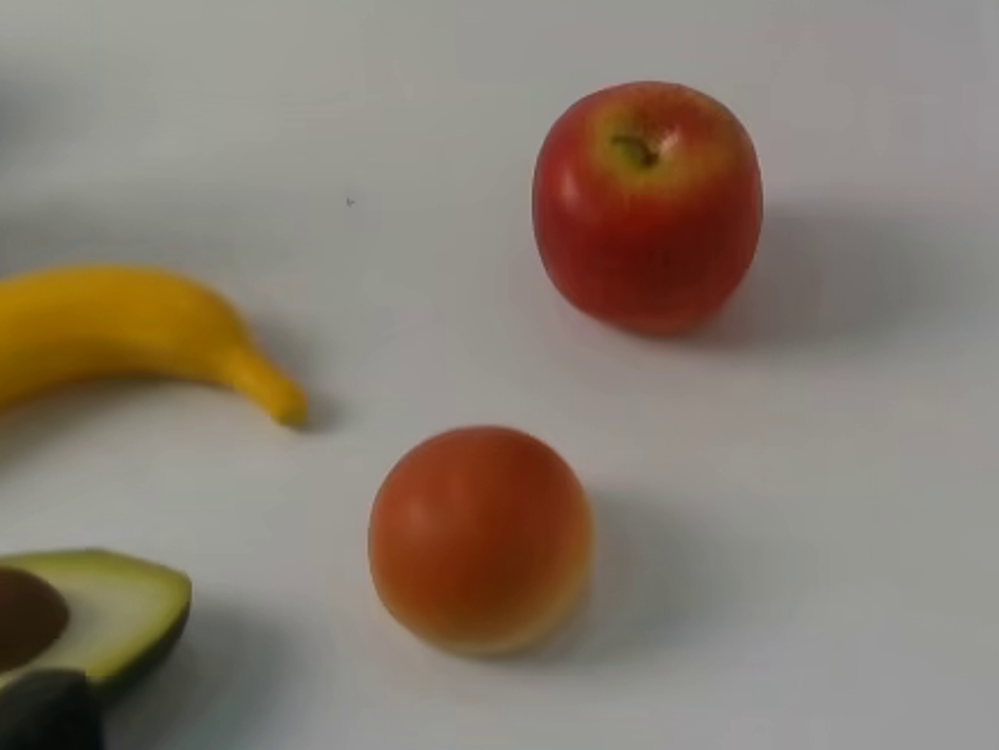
In this frame rotated by 180 degrees, is the banana to the left or right of the apple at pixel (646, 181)? Answer: right
To push the banana away from the apple, which side of the banana does my hand go on, left or right, from the camera's view? Answer: right
If a horizontal line swept down the image from its top edge, which would it touch first, the apple or the banana? Answer: the apple
